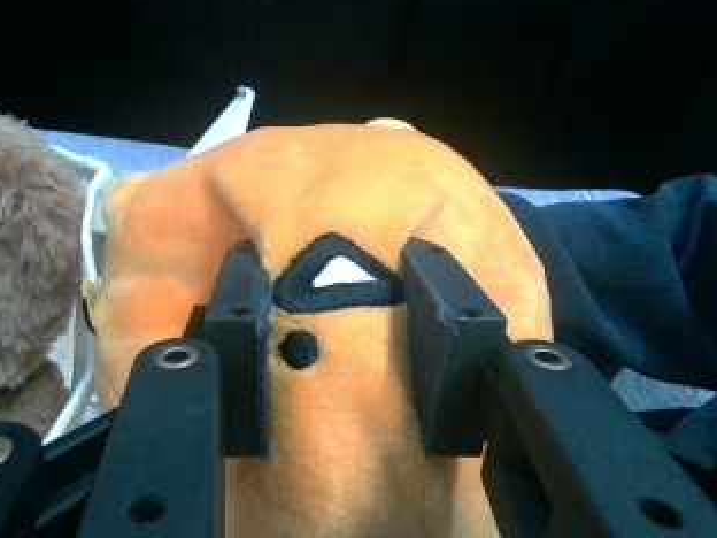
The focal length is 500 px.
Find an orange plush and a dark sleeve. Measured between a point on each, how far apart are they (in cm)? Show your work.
Orange plush: at (325, 191), depth ≈ 11.2 cm
Dark sleeve: at (658, 260), depth ≈ 35.6 cm
Offset in the image plane ≈ 25.9 cm
Depth offset = 35.6 − 11.2 = 24.4 cm
Straight-line distance = √(offset in the image plane² + depth offset²) = √(25.9² + 24.4²) = 35.6 cm
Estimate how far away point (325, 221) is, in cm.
10.6
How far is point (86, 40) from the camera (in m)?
1.234
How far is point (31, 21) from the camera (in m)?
1.223
